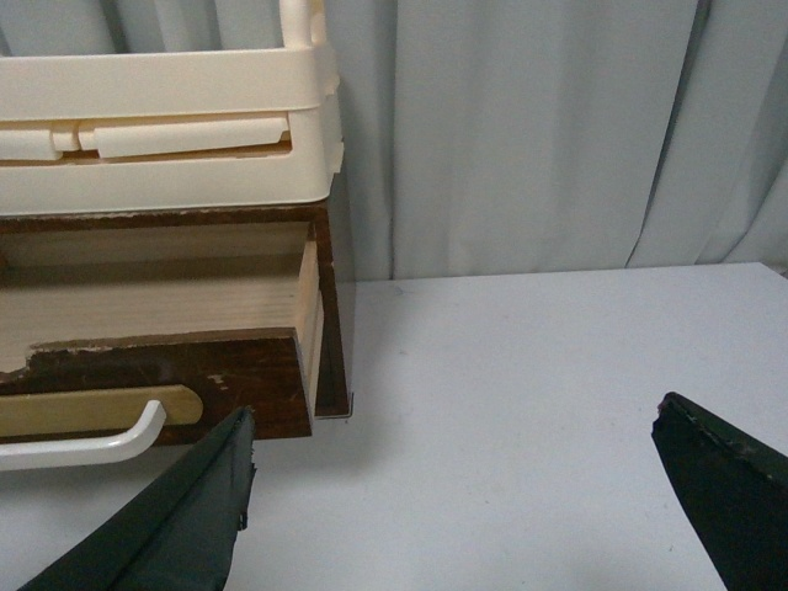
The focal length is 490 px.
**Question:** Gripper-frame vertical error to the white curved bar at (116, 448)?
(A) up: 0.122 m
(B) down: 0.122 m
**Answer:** (B)

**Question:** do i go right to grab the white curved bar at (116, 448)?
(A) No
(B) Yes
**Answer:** (A)

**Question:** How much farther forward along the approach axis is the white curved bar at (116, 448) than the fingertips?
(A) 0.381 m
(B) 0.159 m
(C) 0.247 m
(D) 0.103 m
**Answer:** (D)

